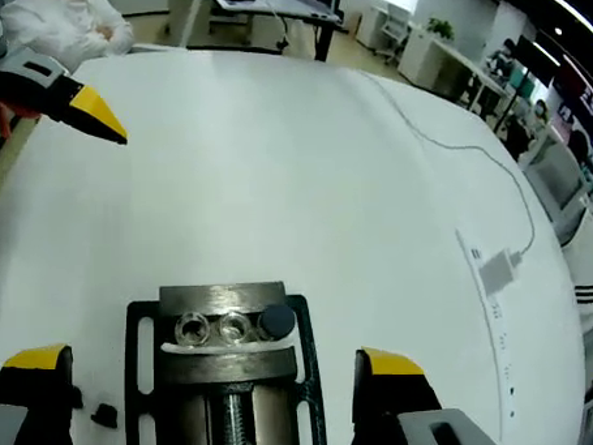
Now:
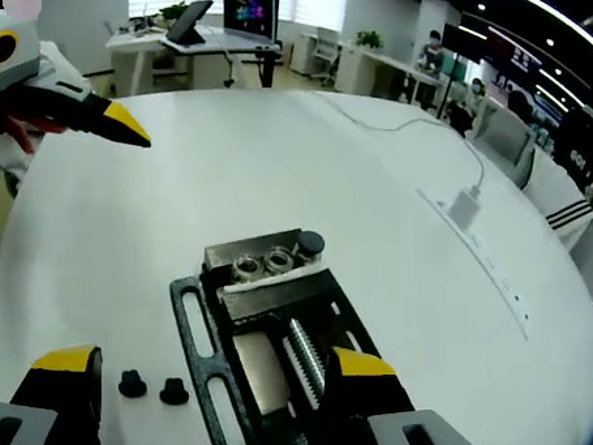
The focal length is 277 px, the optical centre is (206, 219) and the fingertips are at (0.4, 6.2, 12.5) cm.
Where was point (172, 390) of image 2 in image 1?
[105, 414]
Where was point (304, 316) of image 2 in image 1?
[249, 391]
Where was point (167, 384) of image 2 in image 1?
[101, 408]
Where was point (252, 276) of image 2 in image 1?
[199, 339]
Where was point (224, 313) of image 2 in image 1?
[162, 368]
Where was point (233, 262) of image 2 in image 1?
[183, 316]
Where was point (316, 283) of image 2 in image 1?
[272, 363]
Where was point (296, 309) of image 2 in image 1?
[240, 387]
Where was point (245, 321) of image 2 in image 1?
[179, 387]
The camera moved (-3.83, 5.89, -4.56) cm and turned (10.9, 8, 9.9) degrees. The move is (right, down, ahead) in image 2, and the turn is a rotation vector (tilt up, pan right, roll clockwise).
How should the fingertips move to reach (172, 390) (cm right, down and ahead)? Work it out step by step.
Same point in image 1: (105, 414)
Lens distortion: too large to triangulate
Depth: about 14.8 cm
Right of the camera: about -2.1 cm
Down from the camera: about 10.6 cm
From the fingertips = (right, down, depth) - fingertips = (-2.1, 10.6, 14.8) - (0.4, 6.2, 12.5) = (-2.5, 4.4, 2.3) cm
Would closing now pinch that exact spot? no
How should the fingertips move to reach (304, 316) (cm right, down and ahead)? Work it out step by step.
Same point in image 1: (249, 391)
Lens distortion: too large to triangulate
Depth: about 16.7 cm
Right of the camera: about 6.5 cm
Down from the camera: about 6.4 cm
From the fingertips = (right, down, depth) - fingertips = (6.5, 6.4, 16.7) - (0.4, 6.2, 12.5) = (6.1, 0.2, 4.2) cm
Would closing now pinch that exact spot? no
